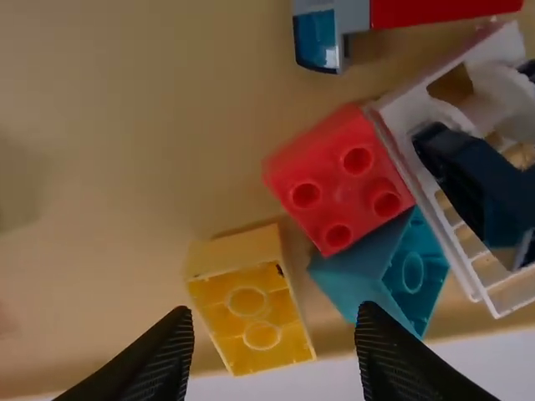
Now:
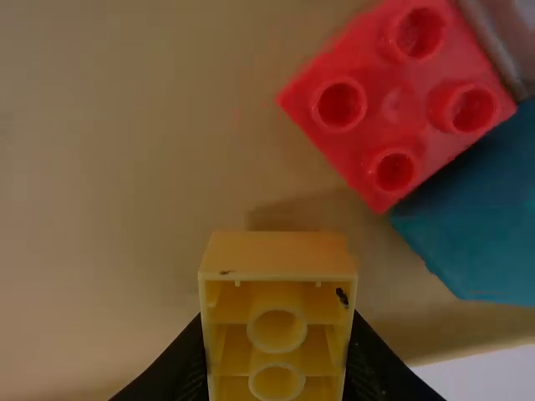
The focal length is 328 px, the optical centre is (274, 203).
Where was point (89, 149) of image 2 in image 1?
[125, 191]
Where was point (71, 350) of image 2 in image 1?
[88, 334]
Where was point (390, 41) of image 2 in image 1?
[339, 164]
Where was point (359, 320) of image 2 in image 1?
on the gripper
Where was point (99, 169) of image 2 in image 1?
[131, 205]
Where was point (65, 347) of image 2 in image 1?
[83, 331]
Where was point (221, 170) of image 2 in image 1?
[222, 213]
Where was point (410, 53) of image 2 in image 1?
[351, 171]
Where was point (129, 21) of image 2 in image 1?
[166, 110]
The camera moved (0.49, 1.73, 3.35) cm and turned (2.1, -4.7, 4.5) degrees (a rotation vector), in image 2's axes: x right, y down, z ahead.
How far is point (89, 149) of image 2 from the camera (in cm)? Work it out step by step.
Match in image 1: (125, 191)
Lens distortion: small
With the camera's turn undone = (125, 191) rotated by (-2.1, 4.7, -4.5) degrees = (156, 214)
Disparity in x = 156 - 89 = 67 px
Pixels from centre = 156 - 274 = -118 px
Depth = (focal length · move right - pixels from centre · move ahead) / disparity = (328 · 0.49 - (-118) · 3.35) / 67 = (160.72 - (-395.3)) / 67 = 556.02 / 67 = 8.3 cm
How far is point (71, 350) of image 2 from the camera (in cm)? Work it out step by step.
Match in image 1: (88, 334)
Lens distortion: small
With the camera's turn undone = (88, 334) rotated by (-2.1, 4.7, -4.5) degrees = (130, 355)
Disparity in x = 130 - 71 = 59 px
Pixels from centre = 130 - 274 = -144 px
Depth = (focal length · move right - pixels from centre · move ahead) / disparity = (328 · 0.49 - (-144) · 3.35) / 59 = (160.72 - (-482.4)) / 59 = 643.12 / 59 = 10.9 cm
